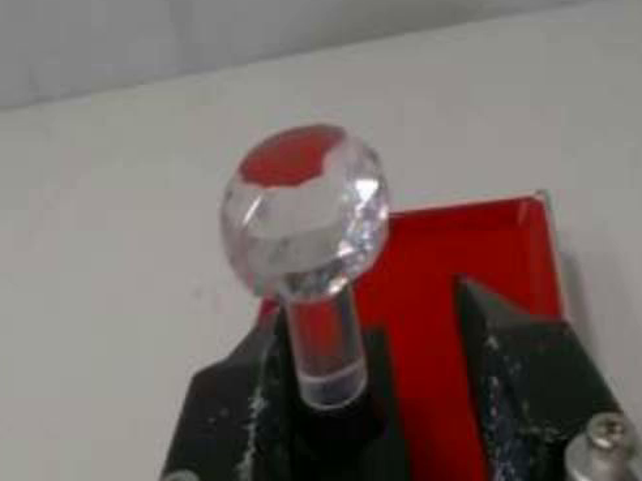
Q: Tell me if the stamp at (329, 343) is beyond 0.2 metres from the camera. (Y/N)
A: N.
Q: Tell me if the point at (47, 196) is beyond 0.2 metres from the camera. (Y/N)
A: Y.
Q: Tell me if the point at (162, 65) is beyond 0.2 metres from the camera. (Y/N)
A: Y.
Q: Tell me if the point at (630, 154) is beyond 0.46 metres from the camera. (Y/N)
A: N.
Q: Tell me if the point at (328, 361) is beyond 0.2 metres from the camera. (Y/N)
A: N.
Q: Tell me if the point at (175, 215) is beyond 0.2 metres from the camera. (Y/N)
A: Y.
